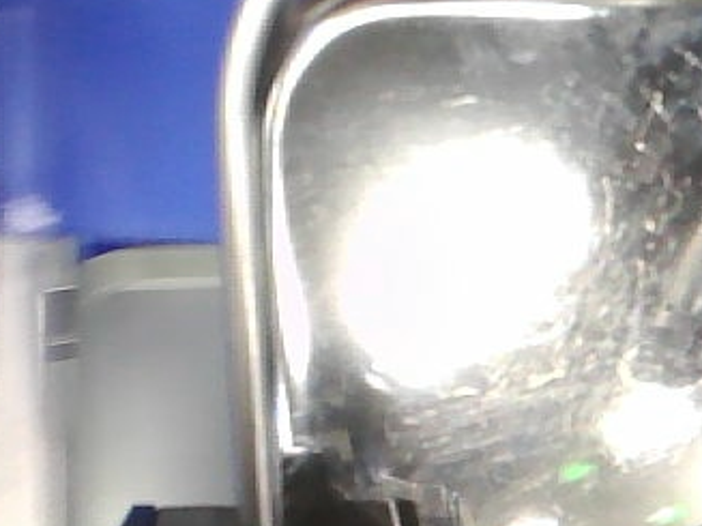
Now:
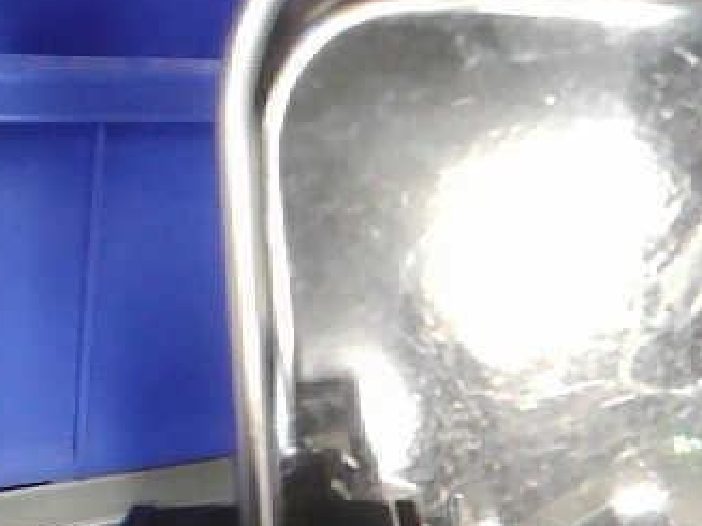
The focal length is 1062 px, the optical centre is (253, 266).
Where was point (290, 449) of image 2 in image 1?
[293, 448]
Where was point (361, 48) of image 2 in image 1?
[362, 48]
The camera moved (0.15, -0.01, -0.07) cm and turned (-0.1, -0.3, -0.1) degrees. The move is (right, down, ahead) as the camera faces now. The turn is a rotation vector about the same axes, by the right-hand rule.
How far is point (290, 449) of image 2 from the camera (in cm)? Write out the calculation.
Match in image 1: (293, 448)
Lens distortion: small
Corrected for the turn = (293, 448) rotated by (0.1, 0.3, 0.1) degrees = (298, 446)
Parallax in x = 298 - 290 = 8 px, too small to triangulate
Depth ≈ 12.2 cm
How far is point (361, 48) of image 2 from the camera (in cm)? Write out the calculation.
Match in image 1: (362, 48)
Lens distortion: small
Corrected for the turn = (362, 48) rotated by (0.1, 0.3, 0.1) degrees = (368, 46)
Parallax in x = 368 - 361 = 7 px, too small to triangulate
Depth ≈ 14.2 cm
